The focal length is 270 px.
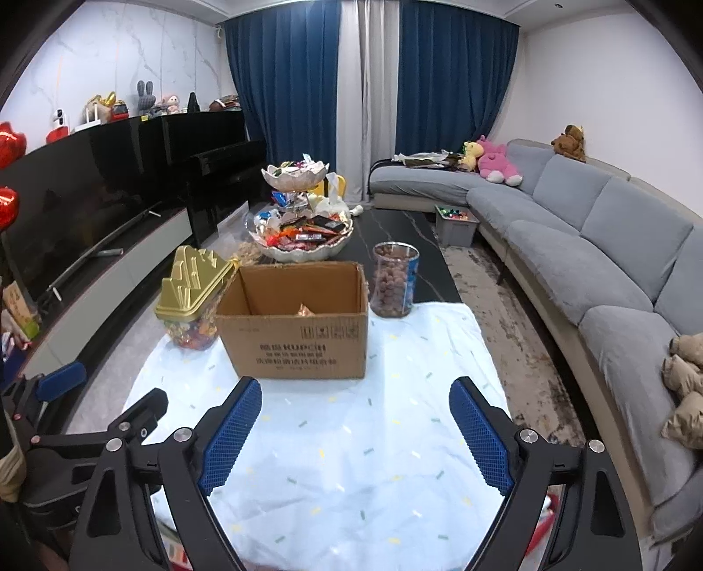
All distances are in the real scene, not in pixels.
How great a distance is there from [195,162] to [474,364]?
1884mm

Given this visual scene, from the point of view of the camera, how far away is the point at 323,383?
45.6 centimetres

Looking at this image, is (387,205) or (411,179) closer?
(411,179)

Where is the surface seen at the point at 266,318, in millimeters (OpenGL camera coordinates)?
(-125, -23, -365)

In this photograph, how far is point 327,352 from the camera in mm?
411

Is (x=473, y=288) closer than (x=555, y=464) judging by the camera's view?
No

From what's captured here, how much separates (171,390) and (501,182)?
246.8 centimetres

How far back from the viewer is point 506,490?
6.1cm

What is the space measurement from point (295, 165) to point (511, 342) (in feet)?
3.621

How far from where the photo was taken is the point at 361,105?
2.094 m

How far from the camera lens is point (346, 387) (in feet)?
1.477

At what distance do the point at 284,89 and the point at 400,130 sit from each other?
4.084 feet

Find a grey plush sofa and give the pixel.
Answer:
[593,245]

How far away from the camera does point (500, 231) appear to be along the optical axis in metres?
1.293

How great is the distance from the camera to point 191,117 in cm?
144.5

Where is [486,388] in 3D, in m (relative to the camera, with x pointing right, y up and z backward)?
(0.233, -0.154, -0.427)

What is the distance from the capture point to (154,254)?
1274 millimetres

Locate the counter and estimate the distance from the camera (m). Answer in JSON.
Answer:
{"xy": [409, 229], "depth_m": 1.020}

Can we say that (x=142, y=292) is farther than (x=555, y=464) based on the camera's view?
Yes
